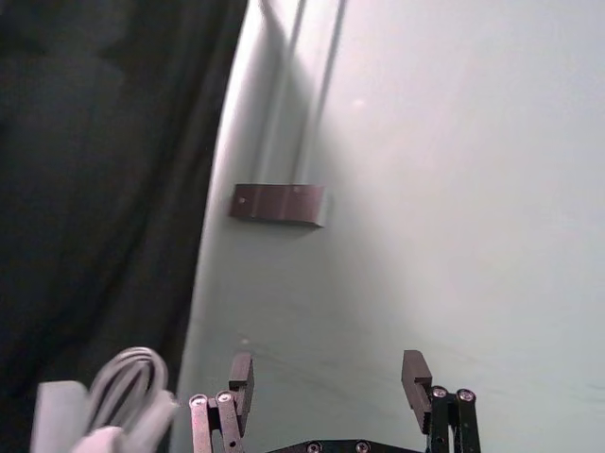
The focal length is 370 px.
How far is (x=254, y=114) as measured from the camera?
39.24 inches

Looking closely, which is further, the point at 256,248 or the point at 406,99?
the point at 256,248

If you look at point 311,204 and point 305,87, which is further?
point 305,87

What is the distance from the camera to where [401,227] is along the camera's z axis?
73.2 cm

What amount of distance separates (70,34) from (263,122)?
1.483 ft

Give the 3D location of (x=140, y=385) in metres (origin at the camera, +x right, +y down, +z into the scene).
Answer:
(-0.115, 0.113, 0.263)

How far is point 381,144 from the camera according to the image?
0.793m

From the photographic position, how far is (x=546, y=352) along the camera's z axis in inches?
22.21

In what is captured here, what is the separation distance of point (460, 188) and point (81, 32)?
32.17 inches

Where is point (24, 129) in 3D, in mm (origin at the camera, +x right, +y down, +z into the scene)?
(-525, -185, 696)

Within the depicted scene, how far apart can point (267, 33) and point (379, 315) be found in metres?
0.810

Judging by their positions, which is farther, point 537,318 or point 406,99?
point 406,99

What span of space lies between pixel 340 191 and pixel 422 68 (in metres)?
0.308

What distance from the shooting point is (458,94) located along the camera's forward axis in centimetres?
72.5

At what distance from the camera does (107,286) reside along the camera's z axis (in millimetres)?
850

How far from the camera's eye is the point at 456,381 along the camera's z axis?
0.622 metres

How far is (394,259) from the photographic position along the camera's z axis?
72.5 centimetres

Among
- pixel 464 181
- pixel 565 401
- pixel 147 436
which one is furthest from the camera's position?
pixel 464 181

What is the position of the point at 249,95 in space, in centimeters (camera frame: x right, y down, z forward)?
(-14.3, -35.6, 100.4)

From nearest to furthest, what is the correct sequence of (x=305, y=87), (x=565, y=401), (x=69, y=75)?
(x=565, y=401) < (x=69, y=75) < (x=305, y=87)

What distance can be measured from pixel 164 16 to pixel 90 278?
0.638m

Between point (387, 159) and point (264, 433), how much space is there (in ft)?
2.102

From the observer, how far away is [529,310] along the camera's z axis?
0.587m
